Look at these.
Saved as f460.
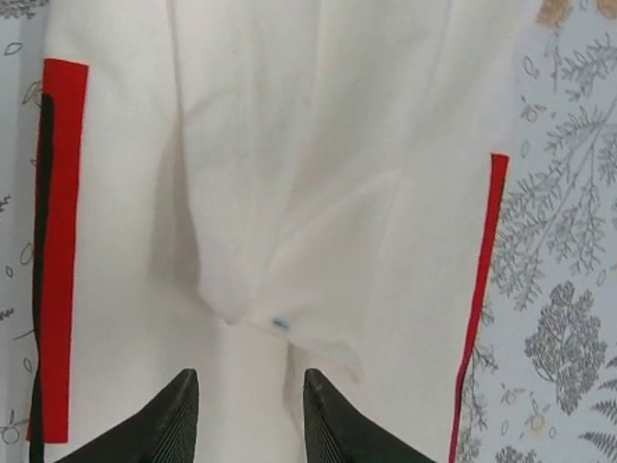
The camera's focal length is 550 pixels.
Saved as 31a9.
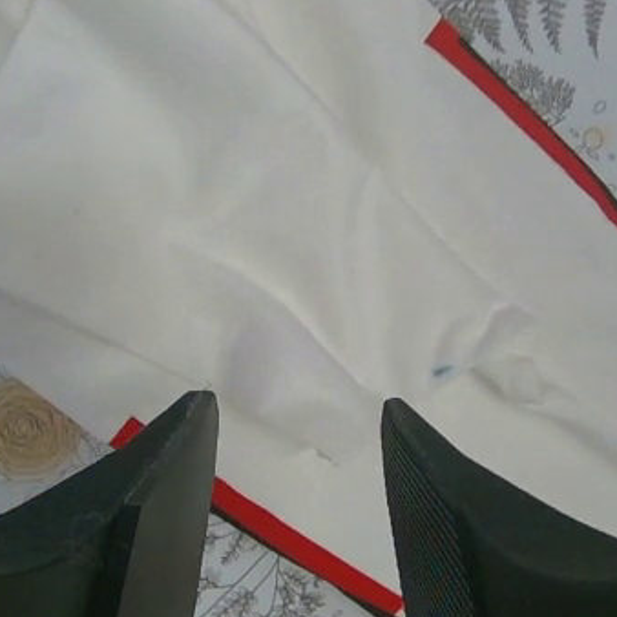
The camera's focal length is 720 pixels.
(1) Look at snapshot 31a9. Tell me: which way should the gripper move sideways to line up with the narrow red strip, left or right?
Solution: right
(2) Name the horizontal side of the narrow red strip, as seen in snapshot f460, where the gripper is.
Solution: right
